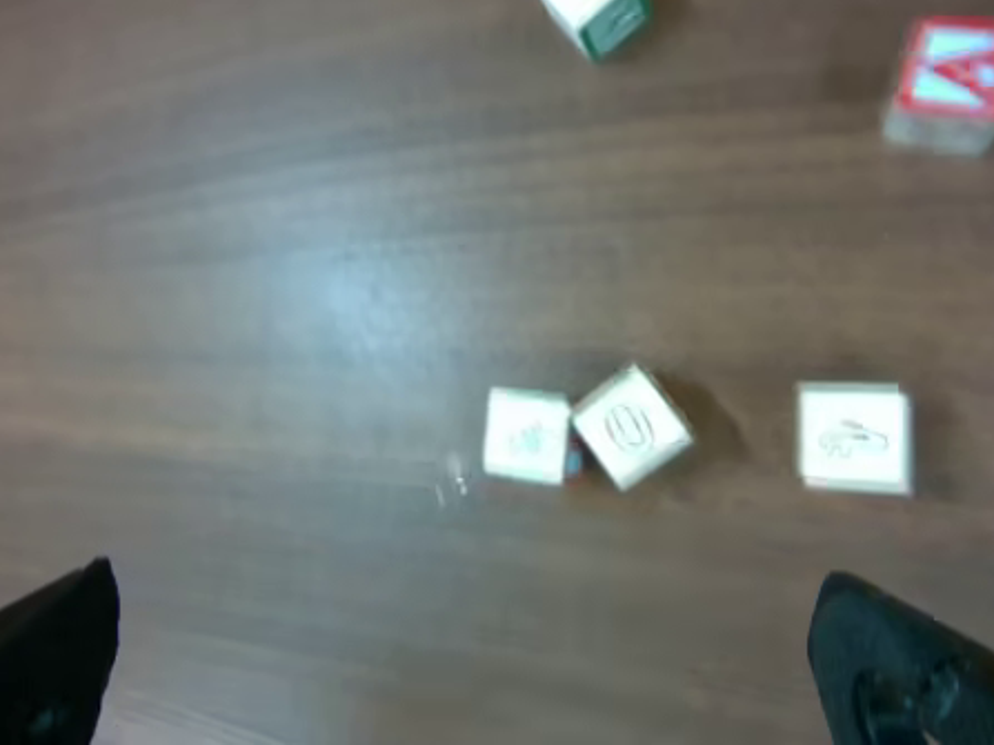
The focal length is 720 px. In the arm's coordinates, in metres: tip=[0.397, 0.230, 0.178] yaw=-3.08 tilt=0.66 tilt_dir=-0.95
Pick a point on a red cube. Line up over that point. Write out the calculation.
Red cube: pixel (961, 83)
Spot straight below the gripper: (663, 494)
Gap right in the image: about 0.097 m
Gap up in the image: about 0.128 m
Image right, in the arm's axes = (cos(yaw), sin(yaw)) = (cos(-3.08), sin(-3.08)) = (-0.998, -0.062)
Image up, in the arm's axes = (-sin(yaw), cos(yaw)) = (0.062, -0.998)
Move = gap right * image right + gap up * image up = 0.097 * (-0.998, -0.062) + 0.128 * (0.062, -0.998) = (-0.089, -0.134) m
Target = tip + move = (0.397, 0.230) + (-0.089, -0.134) = (0.308, 0.096) m
Length of the move = sqrt((-0.089)^2 + (-0.134)^2) = 0.161 m
Already lined up (within 0.02 m)? 0.161 >= 0.02, so no
